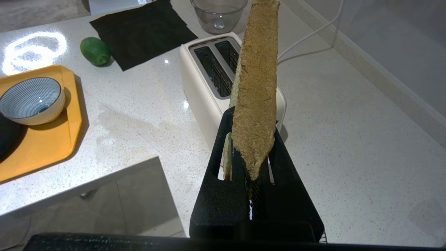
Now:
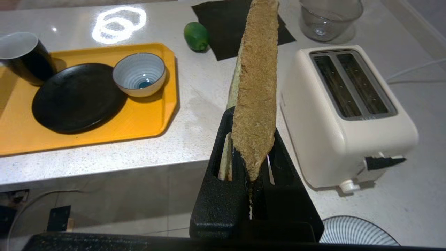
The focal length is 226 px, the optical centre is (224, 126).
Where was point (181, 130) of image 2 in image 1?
[93, 146]
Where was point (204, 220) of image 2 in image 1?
on the gripper
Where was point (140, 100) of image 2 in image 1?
[44, 127]
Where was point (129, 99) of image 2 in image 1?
[29, 129]
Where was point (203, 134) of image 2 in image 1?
[116, 145]
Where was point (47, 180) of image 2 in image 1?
out of view
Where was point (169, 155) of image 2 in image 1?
[83, 175]
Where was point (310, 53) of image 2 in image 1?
[191, 47]
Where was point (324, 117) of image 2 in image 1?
[206, 101]
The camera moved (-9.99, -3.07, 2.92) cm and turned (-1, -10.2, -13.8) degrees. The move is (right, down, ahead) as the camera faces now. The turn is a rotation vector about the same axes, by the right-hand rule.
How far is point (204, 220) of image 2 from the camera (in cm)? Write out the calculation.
Match in image 1: it moves with the camera, so can't triangulate
Estimated depth ≈ 7.0 cm
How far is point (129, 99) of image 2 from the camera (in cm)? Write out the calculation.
Match in image 1: (29, 129)
Lens distortion: small
Corrected for the turn = (29, 129) rotated by (1, 10.2, 13.8) degrees = (94, 88)
Parallax in x = 94 - 129 = -35 px
Pixels from centre = 94 - 224 = -130 px
Depth = (focal length · move right - pixels from centre · move ahead) / parallax = (226 · (-9.99) - (-130) · 2.92) / (-35) = (-2257.74 - (-379.6)) / (-35) = -1878.14 / (-35) = 53.7 cm
